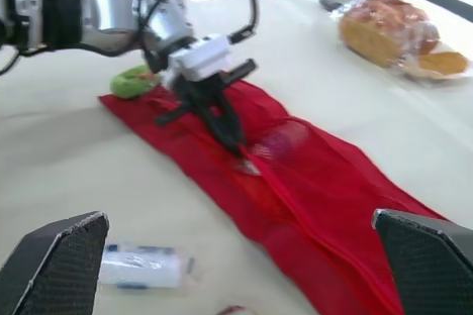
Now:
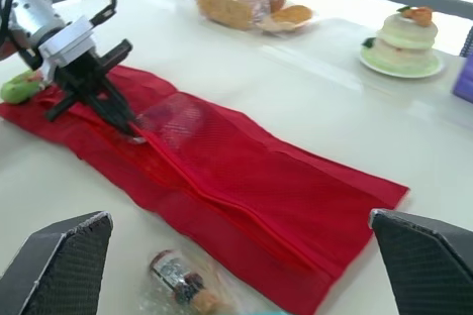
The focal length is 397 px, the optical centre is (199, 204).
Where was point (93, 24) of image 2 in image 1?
[230, 42]
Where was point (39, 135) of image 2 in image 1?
[144, 135]
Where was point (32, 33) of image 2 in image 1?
[162, 39]
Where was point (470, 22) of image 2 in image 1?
out of view
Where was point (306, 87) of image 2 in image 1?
[438, 152]
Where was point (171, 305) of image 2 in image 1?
out of view
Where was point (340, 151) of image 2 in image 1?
hidden
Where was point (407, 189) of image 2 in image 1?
out of view
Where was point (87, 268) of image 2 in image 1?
on the gripper
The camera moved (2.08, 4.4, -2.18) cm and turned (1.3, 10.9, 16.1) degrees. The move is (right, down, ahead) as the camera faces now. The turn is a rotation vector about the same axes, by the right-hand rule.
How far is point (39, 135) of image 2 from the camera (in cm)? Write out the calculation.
Same point in image 1: (144, 135)
Lens distortion: small
Without the rotation = (144, 135) rotated by (-1.3, -10.9, -16.1) degrees = (48, 171)
Shift in y = 171 - 135 = 36 px
Pixels from centre = 171 - 204 = -33 px
Depth = (focal length * move down - pixels from centre * move ahead) / shift = (397 * 4.4 - (-33) * (-2.18)) / 36 = (1746.8 - 71.94) / 36 = 1674.86 / 36 = 46.5 cm
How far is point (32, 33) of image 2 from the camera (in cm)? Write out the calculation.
Same point in image 1: (162, 39)
Lens distortion: small
Without the rotation = (162, 39) rotated by (-1.3, -10.9, -16.1) degrees = (39, 70)
Shift in y = 70 - 33 = 37 px
Pixels from centre = 70 - 204 = -134 px
Depth = (focal length * move down - pixels from centre * move ahead) / shift = (397 * 4.4 - (-134) * (-2.18)) / 37 = (1746.8 - 292.12) / 37 = 1454.68 / 37 = 39.3 cm
